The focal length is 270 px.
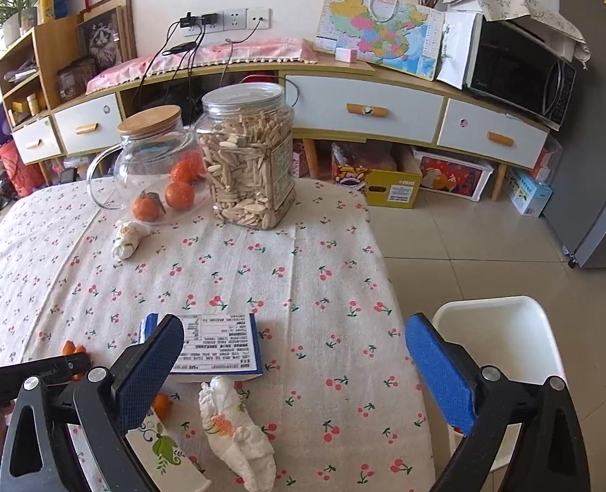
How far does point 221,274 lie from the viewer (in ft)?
0.891

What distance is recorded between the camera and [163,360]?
0.276 ft

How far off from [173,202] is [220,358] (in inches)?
8.38

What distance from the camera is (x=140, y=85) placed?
0.635 metres

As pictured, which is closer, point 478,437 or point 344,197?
point 478,437

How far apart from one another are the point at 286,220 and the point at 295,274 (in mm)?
79

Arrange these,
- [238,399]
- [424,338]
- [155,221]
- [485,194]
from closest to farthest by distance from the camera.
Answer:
[424,338] < [238,399] < [155,221] < [485,194]

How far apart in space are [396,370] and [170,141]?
13.34 inches

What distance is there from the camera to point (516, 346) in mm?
333

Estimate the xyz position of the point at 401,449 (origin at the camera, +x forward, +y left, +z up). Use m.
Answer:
(0.162, -0.079, -0.161)

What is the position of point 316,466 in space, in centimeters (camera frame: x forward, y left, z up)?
(15.3, -1.1, -16.2)

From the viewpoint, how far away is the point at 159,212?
31.3 cm

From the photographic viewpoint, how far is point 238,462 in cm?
13.3

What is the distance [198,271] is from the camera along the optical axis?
0.274 m

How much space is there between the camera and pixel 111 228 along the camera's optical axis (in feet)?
1.026

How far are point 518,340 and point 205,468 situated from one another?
18.45 inches

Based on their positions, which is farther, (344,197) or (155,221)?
(344,197)

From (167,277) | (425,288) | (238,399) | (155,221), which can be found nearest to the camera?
(238,399)

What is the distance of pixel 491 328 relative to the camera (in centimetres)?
35.0

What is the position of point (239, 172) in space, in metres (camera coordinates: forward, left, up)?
(0.276, 0.067, 0.078)

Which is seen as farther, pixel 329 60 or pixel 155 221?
pixel 329 60

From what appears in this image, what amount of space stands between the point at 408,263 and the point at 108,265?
67.9cm

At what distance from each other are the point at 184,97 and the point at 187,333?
0.838 metres
